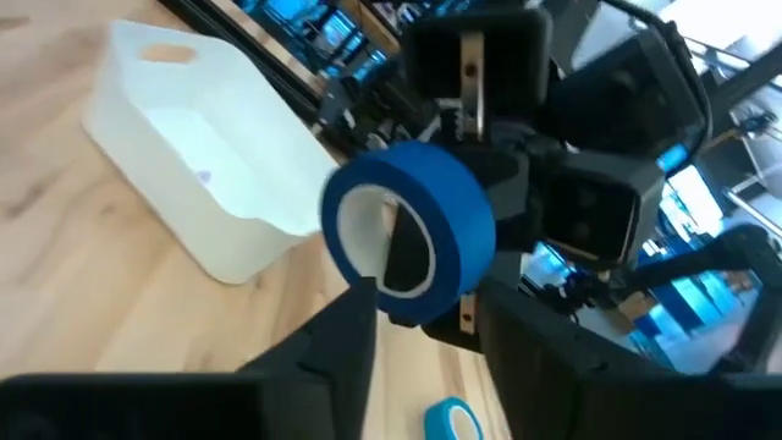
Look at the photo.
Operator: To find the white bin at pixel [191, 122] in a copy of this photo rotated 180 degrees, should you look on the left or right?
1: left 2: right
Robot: 2
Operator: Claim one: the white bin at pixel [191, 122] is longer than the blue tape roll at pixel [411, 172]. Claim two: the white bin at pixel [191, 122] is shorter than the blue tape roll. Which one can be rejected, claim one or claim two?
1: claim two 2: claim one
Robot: 1
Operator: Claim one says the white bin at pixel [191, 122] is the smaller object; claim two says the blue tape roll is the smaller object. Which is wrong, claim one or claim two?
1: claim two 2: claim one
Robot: 2
